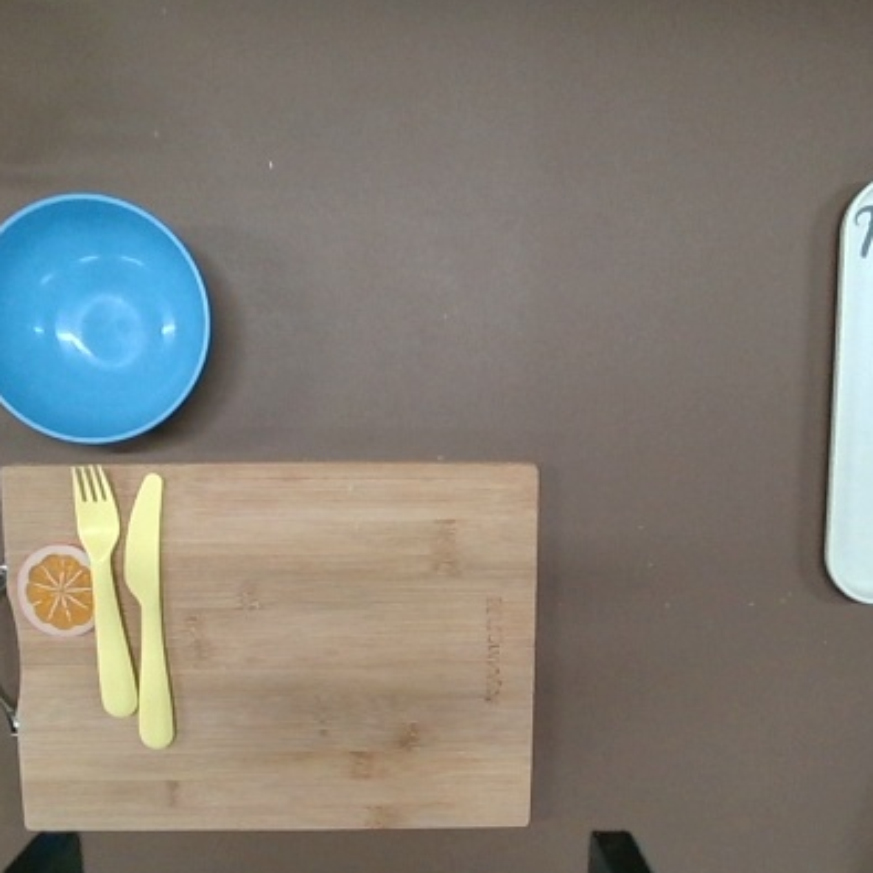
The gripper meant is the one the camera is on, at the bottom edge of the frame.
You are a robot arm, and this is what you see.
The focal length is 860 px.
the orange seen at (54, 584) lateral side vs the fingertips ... left
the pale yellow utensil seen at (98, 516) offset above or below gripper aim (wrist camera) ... up by 4 cm
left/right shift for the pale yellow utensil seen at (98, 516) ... left by 17 cm
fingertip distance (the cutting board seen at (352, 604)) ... 37 cm
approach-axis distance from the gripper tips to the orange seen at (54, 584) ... 36 cm
